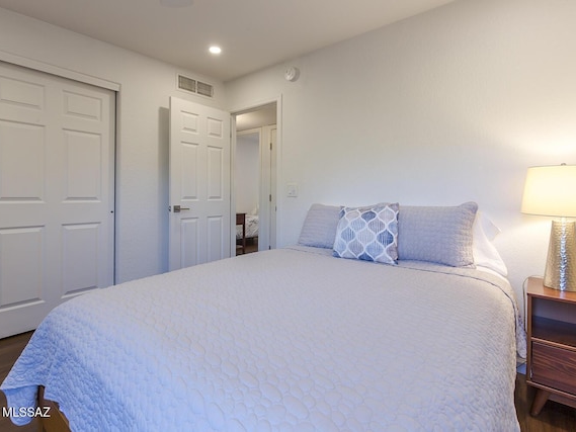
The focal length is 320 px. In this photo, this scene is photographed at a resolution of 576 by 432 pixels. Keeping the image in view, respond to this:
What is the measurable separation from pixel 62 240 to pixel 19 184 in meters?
0.51

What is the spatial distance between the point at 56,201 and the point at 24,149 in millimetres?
433

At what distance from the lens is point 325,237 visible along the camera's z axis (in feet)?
7.76

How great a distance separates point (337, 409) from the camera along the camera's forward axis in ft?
1.95

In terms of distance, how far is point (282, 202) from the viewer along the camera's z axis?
3086 millimetres

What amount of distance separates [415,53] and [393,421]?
240 cm

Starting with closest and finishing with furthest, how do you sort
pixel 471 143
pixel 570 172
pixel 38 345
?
pixel 38 345
pixel 570 172
pixel 471 143

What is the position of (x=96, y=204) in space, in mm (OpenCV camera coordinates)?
(-1664, -97, 2723)

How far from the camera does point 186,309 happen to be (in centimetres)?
108

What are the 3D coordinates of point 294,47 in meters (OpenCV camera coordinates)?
(0.05, -1.46, 2.73)

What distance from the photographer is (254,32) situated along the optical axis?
2489 millimetres

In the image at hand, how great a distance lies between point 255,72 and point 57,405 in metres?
3.10

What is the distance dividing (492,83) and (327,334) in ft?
6.42

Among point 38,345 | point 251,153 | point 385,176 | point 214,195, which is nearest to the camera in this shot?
point 38,345

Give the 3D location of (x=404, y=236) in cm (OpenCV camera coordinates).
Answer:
(73, 13, 199)

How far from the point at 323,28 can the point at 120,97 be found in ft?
6.03

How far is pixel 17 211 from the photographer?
2309mm

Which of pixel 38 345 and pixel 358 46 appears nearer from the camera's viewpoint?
pixel 38 345

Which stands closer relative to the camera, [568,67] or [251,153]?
[568,67]

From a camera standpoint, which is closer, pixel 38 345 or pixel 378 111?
pixel 38 345

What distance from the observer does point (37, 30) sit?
2.33 m

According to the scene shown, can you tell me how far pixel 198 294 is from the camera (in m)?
1.23

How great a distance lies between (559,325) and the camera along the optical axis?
1.71 metres
